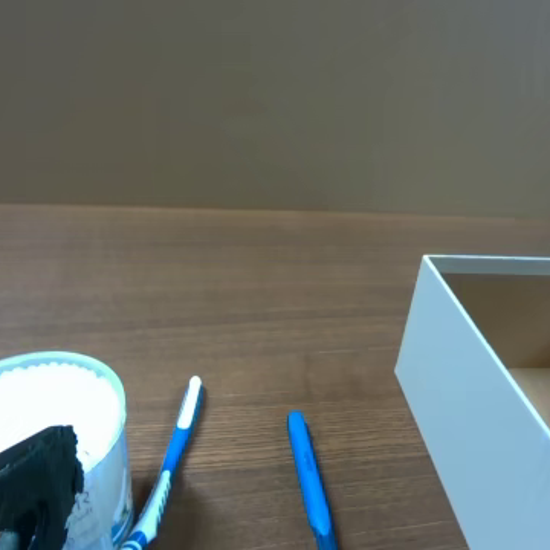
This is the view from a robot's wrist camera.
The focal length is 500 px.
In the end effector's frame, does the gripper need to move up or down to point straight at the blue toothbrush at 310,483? Down.
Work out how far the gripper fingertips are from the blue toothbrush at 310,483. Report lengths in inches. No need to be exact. 8 in.
